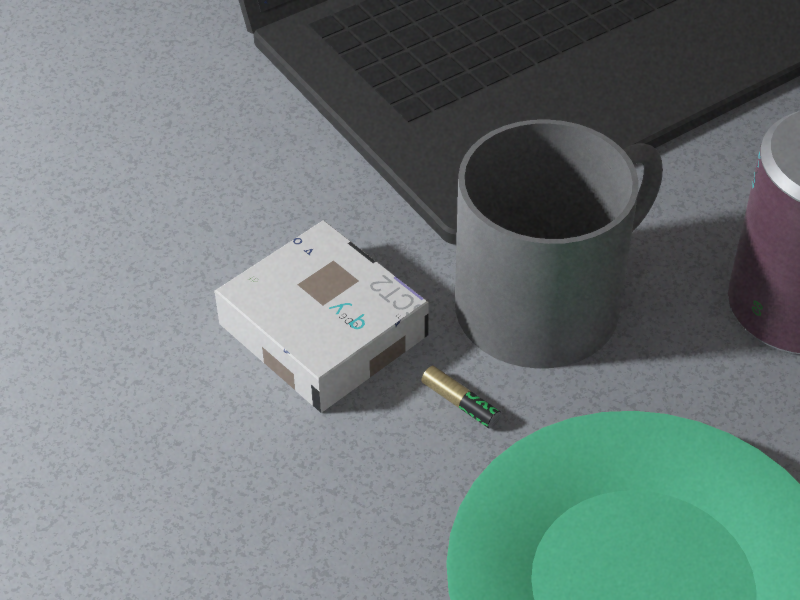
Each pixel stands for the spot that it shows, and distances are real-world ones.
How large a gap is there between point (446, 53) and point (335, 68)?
0.069m

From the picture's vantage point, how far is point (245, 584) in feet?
2.243

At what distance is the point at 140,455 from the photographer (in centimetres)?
73.2

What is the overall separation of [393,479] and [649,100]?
0.996 feet

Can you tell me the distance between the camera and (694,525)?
69.8 centimetres

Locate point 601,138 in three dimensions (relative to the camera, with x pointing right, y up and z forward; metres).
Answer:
(0.101, 0.081, 0.747)

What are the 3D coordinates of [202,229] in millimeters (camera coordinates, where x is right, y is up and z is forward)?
(-110, 39, 836)

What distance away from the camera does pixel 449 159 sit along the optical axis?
2.804 feet

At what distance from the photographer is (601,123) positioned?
87.4 cm

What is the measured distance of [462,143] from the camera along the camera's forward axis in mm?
864

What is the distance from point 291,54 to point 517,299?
0.270 meters

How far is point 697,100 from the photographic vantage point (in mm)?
887

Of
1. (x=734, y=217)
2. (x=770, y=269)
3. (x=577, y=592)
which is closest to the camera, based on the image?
(x=577, y=592)

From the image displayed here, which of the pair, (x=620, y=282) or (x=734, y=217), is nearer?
(x=620, y=282)

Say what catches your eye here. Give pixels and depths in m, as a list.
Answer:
- box (322,314): 0.756 m

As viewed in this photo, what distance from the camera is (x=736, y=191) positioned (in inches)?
33.56

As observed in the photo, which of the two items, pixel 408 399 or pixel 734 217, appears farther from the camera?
pixel 734 217

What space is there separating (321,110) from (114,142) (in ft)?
0.406
